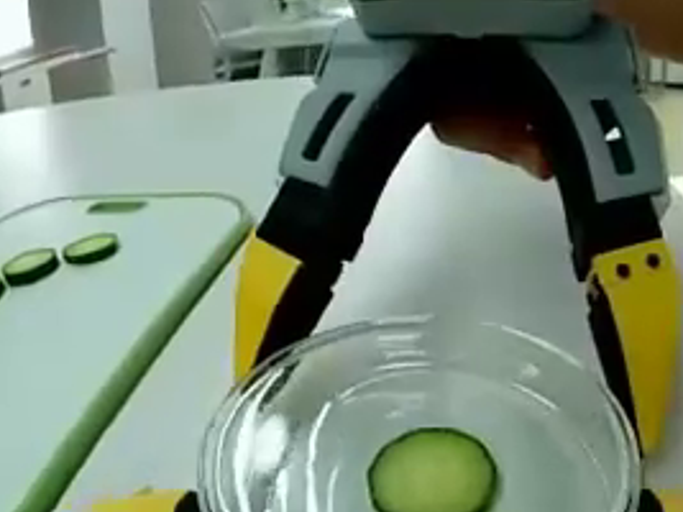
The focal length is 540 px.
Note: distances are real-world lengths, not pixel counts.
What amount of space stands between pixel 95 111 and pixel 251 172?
490 mm

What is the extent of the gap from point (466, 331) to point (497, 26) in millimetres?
98

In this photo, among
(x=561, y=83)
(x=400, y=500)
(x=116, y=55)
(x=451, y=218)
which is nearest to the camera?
(x=400, y=500)

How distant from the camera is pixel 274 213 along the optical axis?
0.551 ft

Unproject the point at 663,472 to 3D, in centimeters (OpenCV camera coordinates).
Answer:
(8.5, 6.1, 12.0)

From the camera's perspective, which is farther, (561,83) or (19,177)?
(19,177)

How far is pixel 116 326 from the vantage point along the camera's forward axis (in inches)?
8.08

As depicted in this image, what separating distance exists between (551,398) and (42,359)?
0.604 ft

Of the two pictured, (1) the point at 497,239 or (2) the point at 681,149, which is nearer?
(1) the point at 497,239

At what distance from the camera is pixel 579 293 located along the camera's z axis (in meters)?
0.20

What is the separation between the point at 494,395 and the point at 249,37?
218.3 centimetres

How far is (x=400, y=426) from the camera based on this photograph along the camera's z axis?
150mm

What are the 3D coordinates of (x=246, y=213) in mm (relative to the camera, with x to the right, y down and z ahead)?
(-54, -24, 306)

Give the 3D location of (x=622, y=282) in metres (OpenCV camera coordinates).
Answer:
(0.071, 0.007, 0.125)

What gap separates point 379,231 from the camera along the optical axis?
27.3 cm

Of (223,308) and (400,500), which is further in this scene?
(223,308)

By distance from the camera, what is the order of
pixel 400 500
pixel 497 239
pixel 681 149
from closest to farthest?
pixel 400 500, pixel 497 239, pixel 681 149

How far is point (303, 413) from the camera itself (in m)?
0.15

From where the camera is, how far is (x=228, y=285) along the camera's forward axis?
23.8cm

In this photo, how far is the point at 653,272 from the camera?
123 mm

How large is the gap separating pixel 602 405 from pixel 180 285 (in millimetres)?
176

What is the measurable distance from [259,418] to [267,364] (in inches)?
0.69

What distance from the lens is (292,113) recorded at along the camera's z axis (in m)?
0.54
